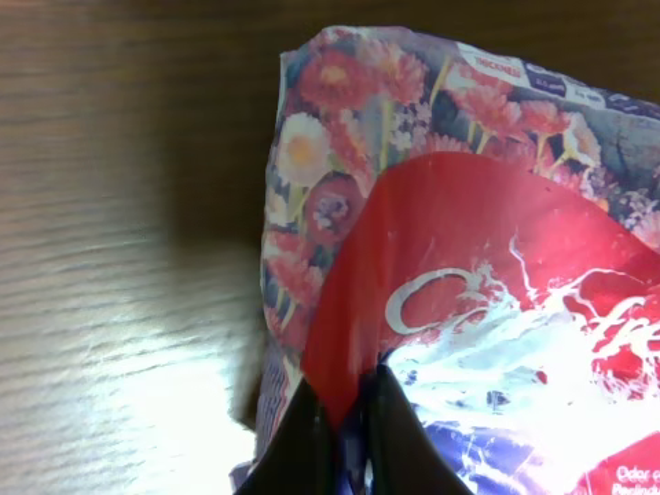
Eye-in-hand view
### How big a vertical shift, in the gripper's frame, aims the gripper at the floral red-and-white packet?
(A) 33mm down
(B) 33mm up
B

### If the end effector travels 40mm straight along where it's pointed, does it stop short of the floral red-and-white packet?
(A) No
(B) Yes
A

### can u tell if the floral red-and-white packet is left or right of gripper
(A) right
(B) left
A

